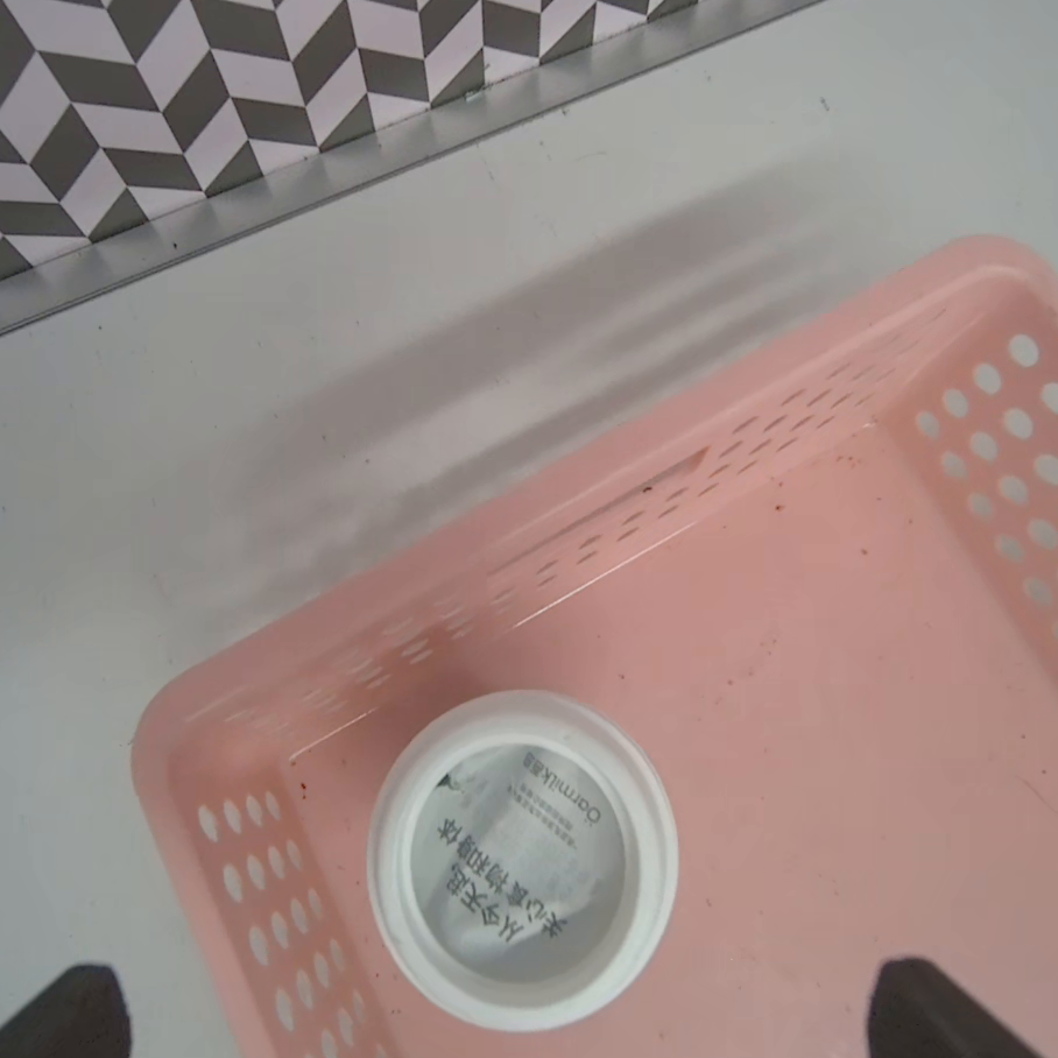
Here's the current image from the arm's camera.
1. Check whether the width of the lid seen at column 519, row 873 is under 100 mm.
yes
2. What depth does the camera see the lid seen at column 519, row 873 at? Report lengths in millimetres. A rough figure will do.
about 182 mm
